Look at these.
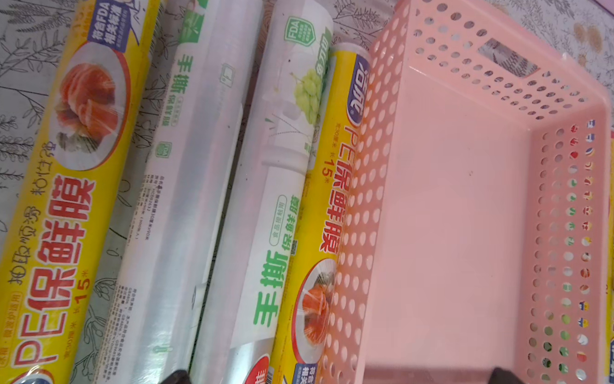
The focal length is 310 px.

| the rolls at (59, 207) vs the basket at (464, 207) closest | The rolls. |
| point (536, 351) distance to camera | 28.2 centimetres. |
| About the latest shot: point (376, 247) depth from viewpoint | 18.3 centimetres. |
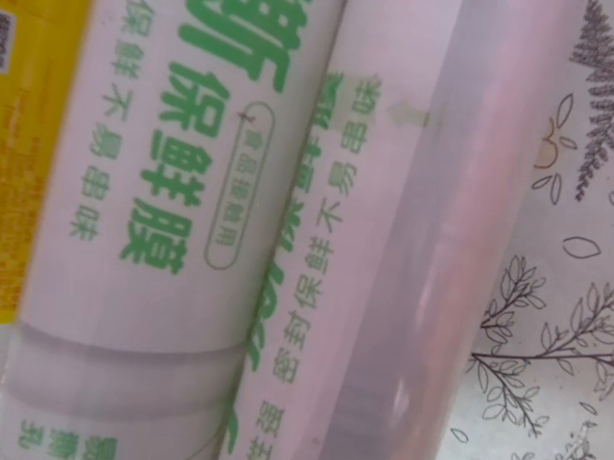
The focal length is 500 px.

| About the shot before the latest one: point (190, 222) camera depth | 19.2 centimetres. |
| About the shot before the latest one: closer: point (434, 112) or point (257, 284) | Point (257, 284). |
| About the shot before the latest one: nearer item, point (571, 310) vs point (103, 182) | Point (103, 182). |
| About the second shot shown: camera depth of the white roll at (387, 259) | 9.1 centimetres. |
